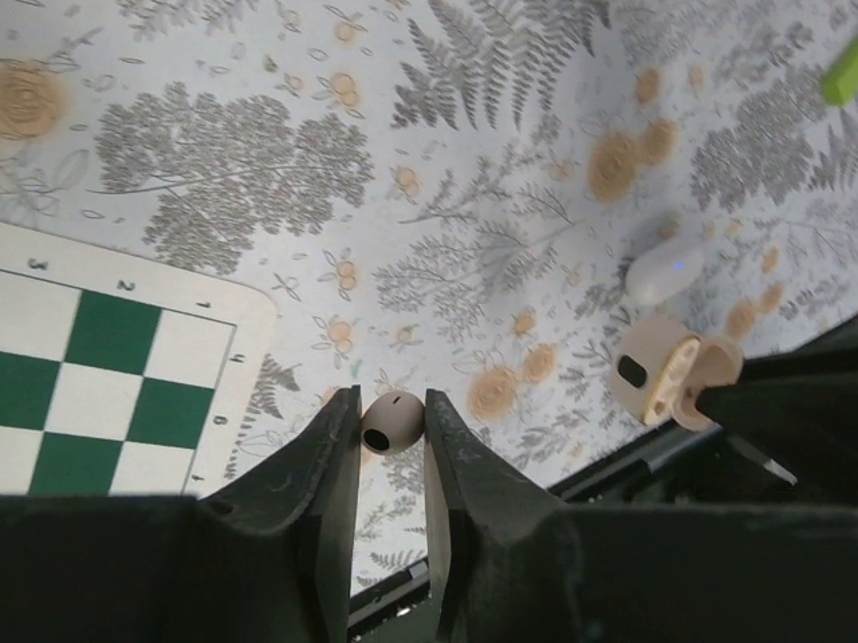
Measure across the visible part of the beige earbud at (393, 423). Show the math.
Real span: about 1.6 cm
Edges: (393, 391), (393, 453)
Span in the image = 453 - 391 = 62 px
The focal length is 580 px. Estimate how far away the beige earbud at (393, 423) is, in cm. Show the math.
Depth = focal length * real span / span in the image = 580 * 1.6 / 62 = 15.0 cm
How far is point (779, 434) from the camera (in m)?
0.257
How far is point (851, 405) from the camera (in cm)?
23.5
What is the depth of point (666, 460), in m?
0.520
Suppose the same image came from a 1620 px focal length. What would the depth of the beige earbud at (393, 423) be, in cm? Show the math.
Depth = focal length * real span / span in the image = 1620 * 1.6 / 62 = 41.8 cm
